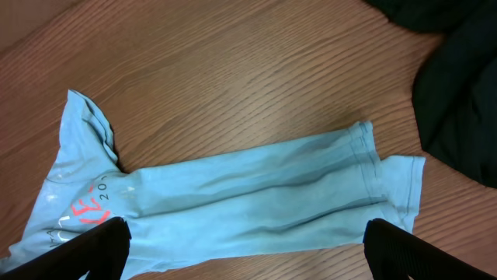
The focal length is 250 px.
The blue cloth seen at x=287, y=197: how far in front of the fingers, along the direction the hand points?
=> 24.8 centimetres
The blue cloth seen at x=287, y=197 sideways from the fingers: how far?
=> Right 6.3 centimetres
